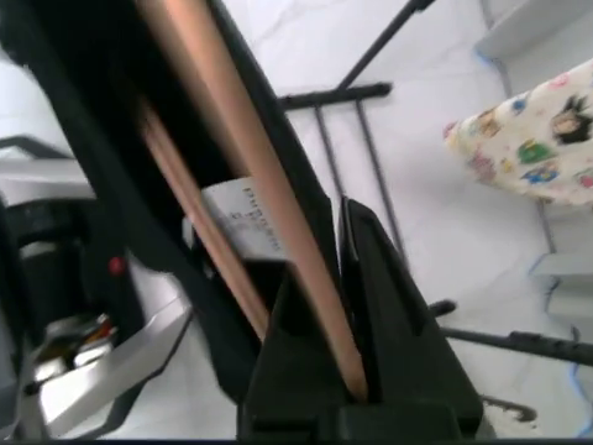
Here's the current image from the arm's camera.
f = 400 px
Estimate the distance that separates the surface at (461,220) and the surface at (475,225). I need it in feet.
roughly 0.2 feet
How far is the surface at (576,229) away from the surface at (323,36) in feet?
roughly 3.4 feet
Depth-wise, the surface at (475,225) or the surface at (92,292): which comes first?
the surface at (92,292)
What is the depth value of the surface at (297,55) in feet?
roughly 4.0 feet
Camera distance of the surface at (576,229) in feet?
roughly 4.3 feet
